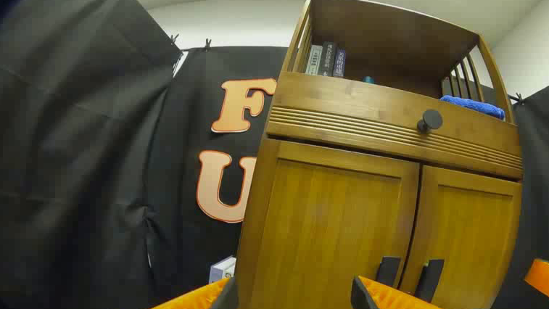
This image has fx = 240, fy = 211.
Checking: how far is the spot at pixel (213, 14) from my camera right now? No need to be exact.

approximately 161cm

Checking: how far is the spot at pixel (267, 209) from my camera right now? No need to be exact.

approximately 32cm

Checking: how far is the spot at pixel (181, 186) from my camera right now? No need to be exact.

approximately 91cm

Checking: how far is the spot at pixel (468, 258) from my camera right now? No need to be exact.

approximately 25cm

